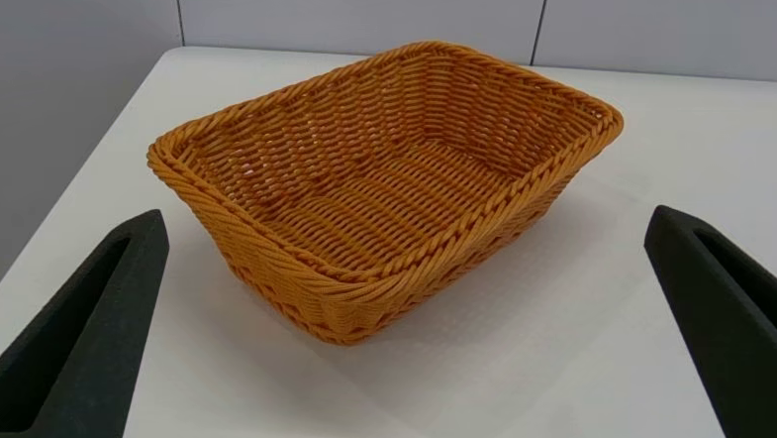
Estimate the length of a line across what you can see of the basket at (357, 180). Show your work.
Real size ≈ 18.1 cm
Edges: (337, 68), (471, 269)
Size in the image = √((471 − 337)² + (269 − 68)²) = 242 px
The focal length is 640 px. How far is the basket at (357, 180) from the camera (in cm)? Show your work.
Depth = focal length × real size / size in the image = 640 × 18.1 / 242 = 47.9 cm
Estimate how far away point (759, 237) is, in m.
0.502
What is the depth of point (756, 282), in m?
0.099
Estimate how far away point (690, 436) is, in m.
0.352
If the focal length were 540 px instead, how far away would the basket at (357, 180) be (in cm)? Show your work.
Depth = focal length × real size / size in the image = 540 × 18.1 / 242 = 40.4 cm
